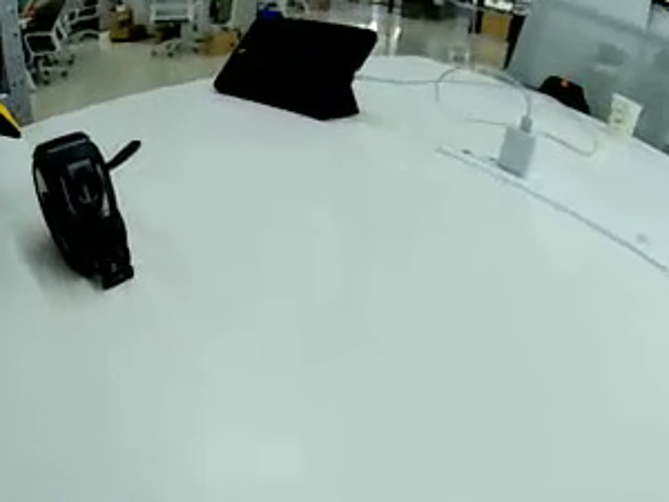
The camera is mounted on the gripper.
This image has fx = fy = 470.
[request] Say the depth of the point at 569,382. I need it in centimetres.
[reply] About 25 cm.
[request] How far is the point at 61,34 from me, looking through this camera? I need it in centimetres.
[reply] About 383 cm.
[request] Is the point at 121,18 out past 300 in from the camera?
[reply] No.
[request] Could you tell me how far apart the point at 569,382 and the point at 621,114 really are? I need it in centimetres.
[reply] About 69 cm.
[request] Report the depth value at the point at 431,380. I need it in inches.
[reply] About 10 in.
